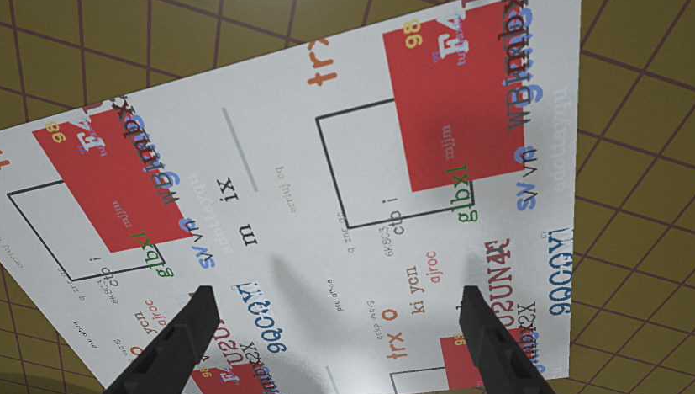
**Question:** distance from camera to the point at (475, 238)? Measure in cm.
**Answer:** 16.1 centimetres

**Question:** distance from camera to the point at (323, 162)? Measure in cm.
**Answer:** 14.8 centimetres

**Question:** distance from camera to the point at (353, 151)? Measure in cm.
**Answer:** 14.5 centimetres

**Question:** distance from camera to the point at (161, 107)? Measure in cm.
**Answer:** 14.2 centimetres

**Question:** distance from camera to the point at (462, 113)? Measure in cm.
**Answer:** 13.6 centimetres

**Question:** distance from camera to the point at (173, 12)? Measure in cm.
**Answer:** 12.6 centimetres

